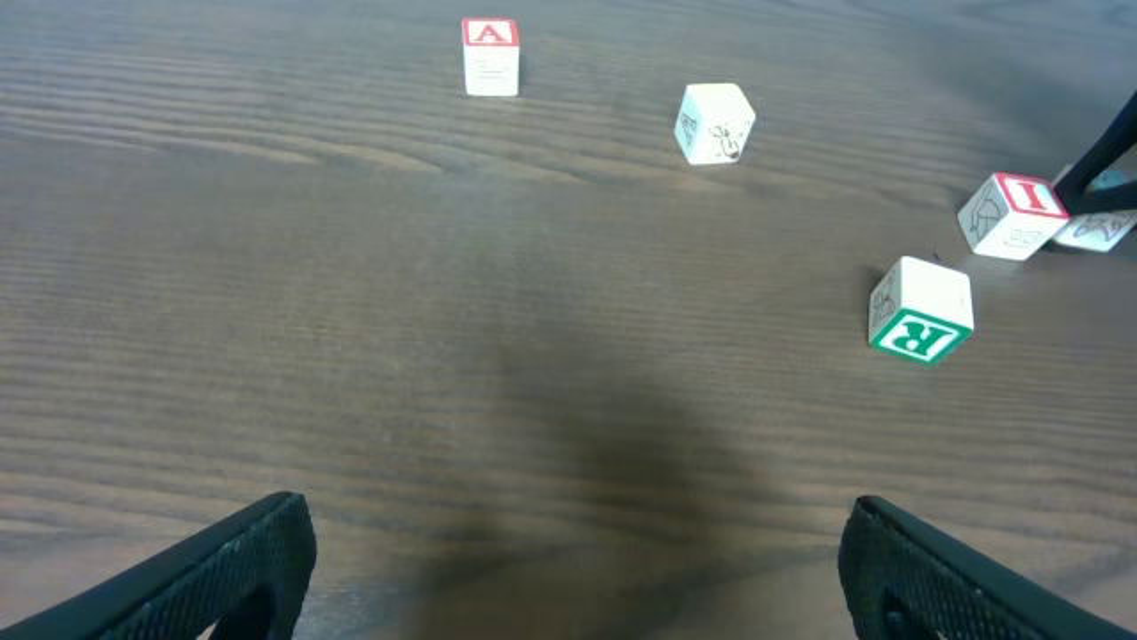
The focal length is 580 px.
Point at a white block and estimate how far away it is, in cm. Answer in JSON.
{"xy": [491, 38], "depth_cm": 31.2}
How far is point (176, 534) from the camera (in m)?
0.183
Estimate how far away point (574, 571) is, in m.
0.189
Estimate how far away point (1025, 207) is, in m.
0.278
